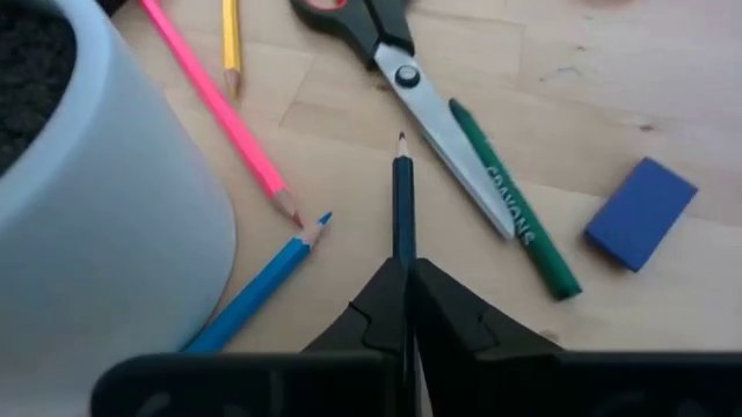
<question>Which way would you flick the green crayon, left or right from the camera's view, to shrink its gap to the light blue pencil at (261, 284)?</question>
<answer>Left</answer>
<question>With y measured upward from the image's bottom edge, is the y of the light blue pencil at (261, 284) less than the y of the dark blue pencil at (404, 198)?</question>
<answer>Yes</answer>
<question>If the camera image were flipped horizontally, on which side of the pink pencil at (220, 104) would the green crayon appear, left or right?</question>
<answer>Left</answer>
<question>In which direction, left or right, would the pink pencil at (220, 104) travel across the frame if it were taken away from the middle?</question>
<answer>Left</answer>
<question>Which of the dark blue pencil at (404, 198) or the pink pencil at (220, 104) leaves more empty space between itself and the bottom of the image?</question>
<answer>The pink pencil</answer>
